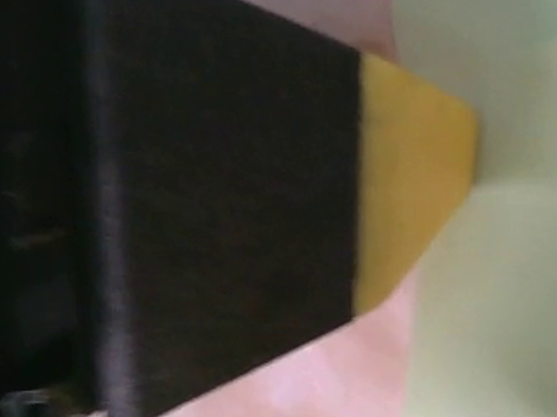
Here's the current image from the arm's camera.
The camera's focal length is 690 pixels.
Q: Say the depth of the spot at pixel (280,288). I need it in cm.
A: 8.2 cm
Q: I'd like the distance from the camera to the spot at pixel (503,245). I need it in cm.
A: 11.6 cm
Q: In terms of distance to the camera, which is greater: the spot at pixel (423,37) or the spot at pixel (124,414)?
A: the spot at pixel (423,37)
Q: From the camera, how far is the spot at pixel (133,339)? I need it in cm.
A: 7.3 cm
